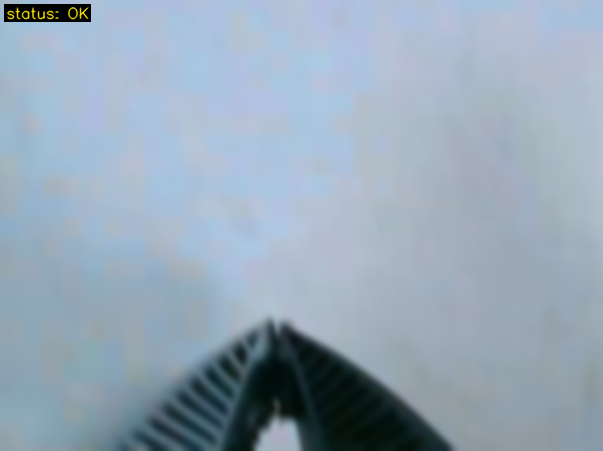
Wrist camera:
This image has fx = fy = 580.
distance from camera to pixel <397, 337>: 16 cm.
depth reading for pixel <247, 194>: 16 cm.
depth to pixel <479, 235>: 16 cm.
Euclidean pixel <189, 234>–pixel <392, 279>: 6 cm.
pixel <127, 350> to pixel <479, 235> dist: 10 cm.
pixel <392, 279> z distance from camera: 16 cm.
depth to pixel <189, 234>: 16 cm.
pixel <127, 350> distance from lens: 15 cm.
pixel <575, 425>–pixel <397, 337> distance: 5 cm.
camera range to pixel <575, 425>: 15 cm.
